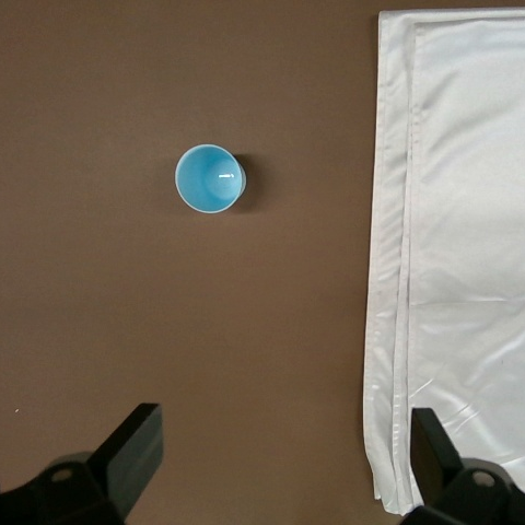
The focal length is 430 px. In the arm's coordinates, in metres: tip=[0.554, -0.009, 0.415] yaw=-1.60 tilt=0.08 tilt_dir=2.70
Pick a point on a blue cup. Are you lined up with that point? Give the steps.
Blue cup: pixel (209, 177)
Going straight down, the gripper lands at: (316, 264)
Gap right in the picture ≈ -0.137 m
Gap up in the picture ≈ 0.117 m
Picture right, in the arm's axes = (cos(yaw), sin(yaw)) = (cos(-1.60), sin(-1.60)) = (-0.029, -1.000)
Picture up, in the arm's axes = (-sin(yaw), cos(yaw)) = (1.000, -0.029)
Move = gap right · picture right + gap up · picture up = -0.137 · (-0.029, -1.000) + 0.117 · (1.000, -0.029) = (0.121, 0.134) m
New position = tip + move = (0.554, -0.009) + (0.121, 0.134) = (0.675, 0.125) m
Distance to move = √(0.121² + 0.134²) = 0.181 m
Lined up (within 0.02 m)? 0.181 ≥ 0.02, so no
